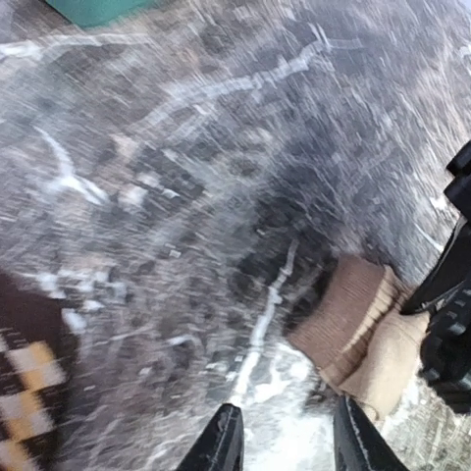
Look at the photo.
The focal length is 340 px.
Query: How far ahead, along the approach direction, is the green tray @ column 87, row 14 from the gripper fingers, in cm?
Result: 16.8 centimeters more.
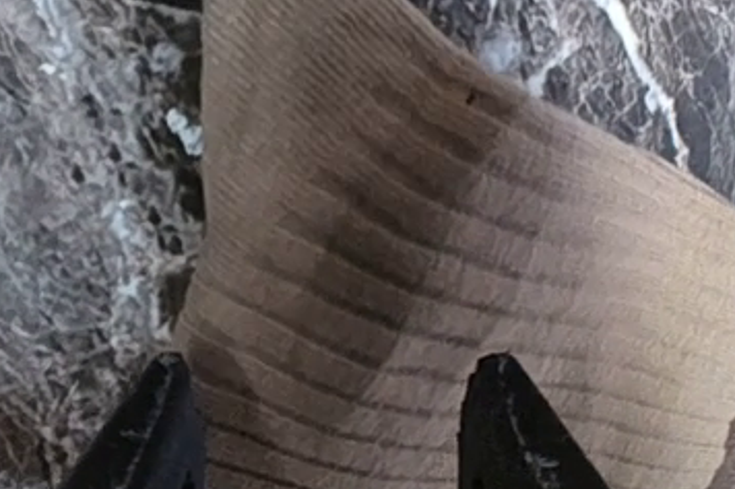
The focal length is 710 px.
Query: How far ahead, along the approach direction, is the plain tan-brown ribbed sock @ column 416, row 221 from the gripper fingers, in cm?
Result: 3.1 centimeters more.
